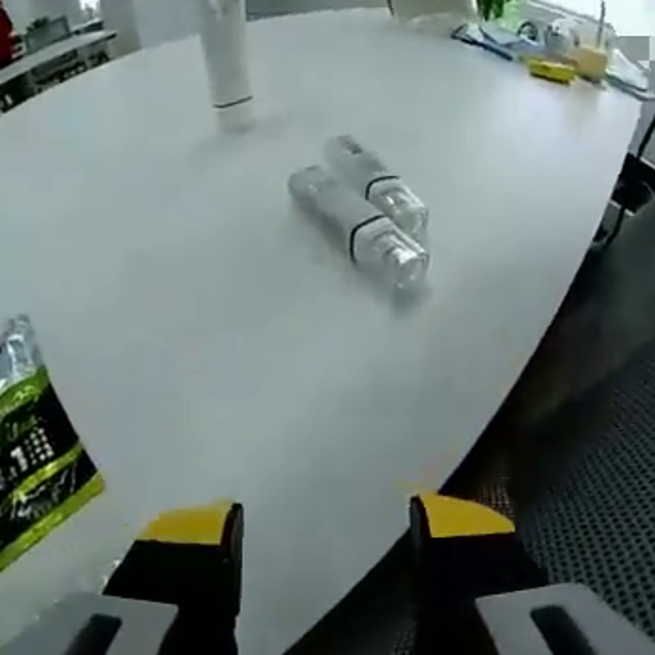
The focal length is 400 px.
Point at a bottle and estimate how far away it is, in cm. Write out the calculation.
Position in the image: (354, 224)
Endpoints: (341, 245), (375, 206)
Size in pixels = √((375 − 341)² + (245 − 206)²) = 52 px
Physical size ≈ 3.3 cm
Distance = focal length × physical size / size in pixels = 400 × 3.3 / 52 = 25.4 cm
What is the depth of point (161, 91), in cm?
53.4
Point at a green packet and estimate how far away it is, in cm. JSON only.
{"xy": [14, 470], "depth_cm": 16.0}
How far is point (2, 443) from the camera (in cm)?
16.9
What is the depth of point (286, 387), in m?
0.198
